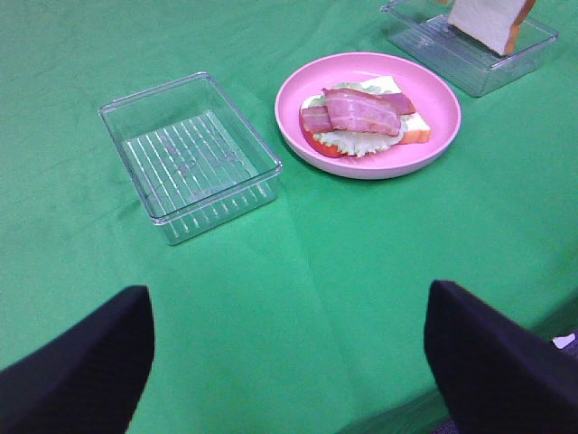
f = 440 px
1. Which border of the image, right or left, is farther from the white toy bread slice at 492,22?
left
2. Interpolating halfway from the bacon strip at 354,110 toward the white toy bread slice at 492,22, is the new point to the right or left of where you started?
right
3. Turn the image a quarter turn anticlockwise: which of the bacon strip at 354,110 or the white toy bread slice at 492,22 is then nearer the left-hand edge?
the white toy bread slice
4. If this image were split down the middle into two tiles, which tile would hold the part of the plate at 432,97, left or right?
right
